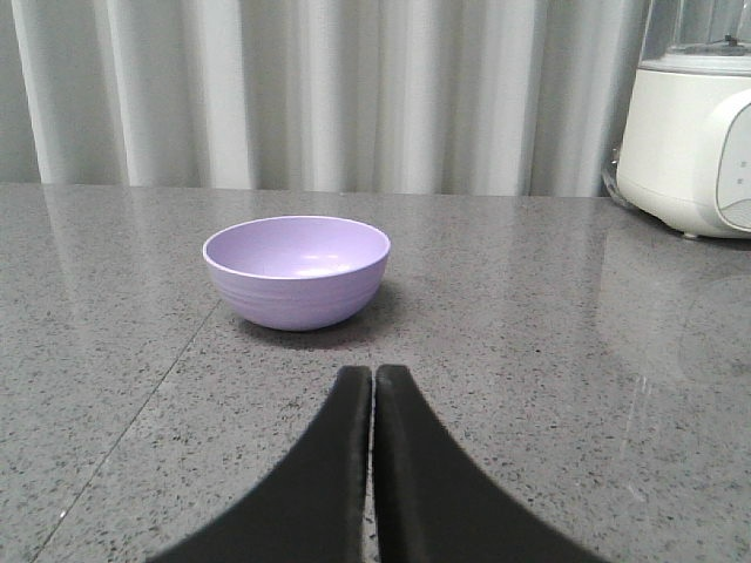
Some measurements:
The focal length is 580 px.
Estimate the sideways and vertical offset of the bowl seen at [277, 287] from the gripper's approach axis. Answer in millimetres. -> 58 millimetres left; 72 millimetres down
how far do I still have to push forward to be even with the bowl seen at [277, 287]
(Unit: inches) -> 9.0 inches
